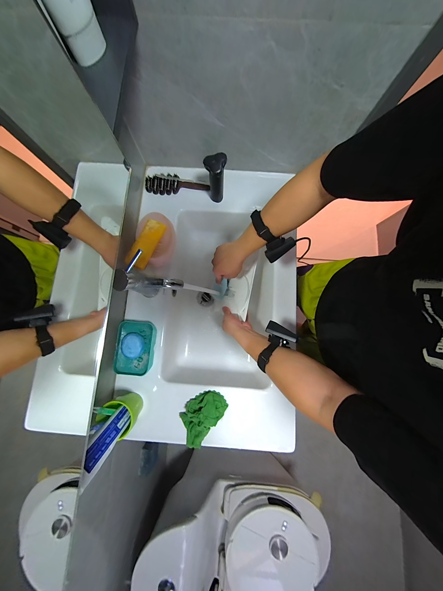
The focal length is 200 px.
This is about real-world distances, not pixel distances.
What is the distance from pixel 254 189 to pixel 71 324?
633 millimetres

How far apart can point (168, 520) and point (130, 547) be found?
19.3cm

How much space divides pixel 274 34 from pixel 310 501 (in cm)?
140.7

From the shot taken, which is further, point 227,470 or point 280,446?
point 227,470

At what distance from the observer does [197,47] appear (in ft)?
1.127

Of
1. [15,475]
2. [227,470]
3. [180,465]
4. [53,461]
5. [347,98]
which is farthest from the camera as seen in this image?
[53,461]

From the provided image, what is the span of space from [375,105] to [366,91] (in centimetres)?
4.0

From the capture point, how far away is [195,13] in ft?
1.000

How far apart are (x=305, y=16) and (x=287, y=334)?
1.777 ft

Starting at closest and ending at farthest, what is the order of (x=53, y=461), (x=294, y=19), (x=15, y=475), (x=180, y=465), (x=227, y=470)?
(x=294, y=19) < (x=227, y=470) < (x=180, y=465) < (x=15, y=475) < (x=53, y=461)

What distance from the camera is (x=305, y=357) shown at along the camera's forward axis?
16.06 inches

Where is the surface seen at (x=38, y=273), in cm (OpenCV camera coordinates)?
(-55.7, -7.1, 61.1)

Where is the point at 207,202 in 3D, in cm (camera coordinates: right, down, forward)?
(-4.1, -29.0, 61.6)

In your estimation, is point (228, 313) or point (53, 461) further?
point (53, 461)

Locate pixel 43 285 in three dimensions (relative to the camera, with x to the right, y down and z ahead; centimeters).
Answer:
(-55.0, -3.7, 62.1)

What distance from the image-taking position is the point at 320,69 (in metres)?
0.369

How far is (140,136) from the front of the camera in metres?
0.527

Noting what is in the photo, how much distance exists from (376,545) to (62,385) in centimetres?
173.6

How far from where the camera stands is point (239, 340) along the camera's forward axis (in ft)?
1.678

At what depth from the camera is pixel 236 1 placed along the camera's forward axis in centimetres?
29.3

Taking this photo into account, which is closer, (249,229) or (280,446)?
(249,229)

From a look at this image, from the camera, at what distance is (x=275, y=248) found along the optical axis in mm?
457

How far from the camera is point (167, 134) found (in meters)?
0.528
